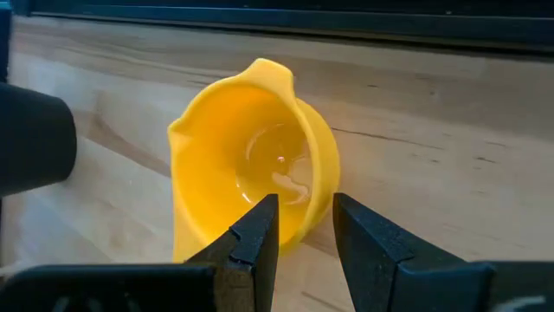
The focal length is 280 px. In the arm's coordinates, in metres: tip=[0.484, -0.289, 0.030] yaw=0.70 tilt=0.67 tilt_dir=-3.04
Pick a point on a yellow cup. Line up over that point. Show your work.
Yellow cup: pixel (253, 143)
Going straight down, the gripper lands at: (337, 196)
Offset right in the picture ~ -0.038 m
Offset up in the picture ~ 0.024 m
Picture right, in the arm's axes = (cos(yaw), sin(yaw)) = (cos(0.70), sin(0.70)) = (0.765, 0.644)
Picture up, in the arm's axes = (-sin(yaw), cos(yaw)) = (-0.644, 0.765)
Move = offset right * picture right + offset up * picture up = -0.038 * (0.765, 0.644) + 0.024 * (-0.644, 0.765) = (-0.045, -0.006) m
New position = tip + move = (0.484, -0.289) + (-0.045, -0.006) = (0.439, -0.295) m
Distance to move = sqrt((-0.045)**2 + (-0.006)**2) = 0.045 m
Already lined up (within 0.02 m)? 0.045 >= 0.02, so no
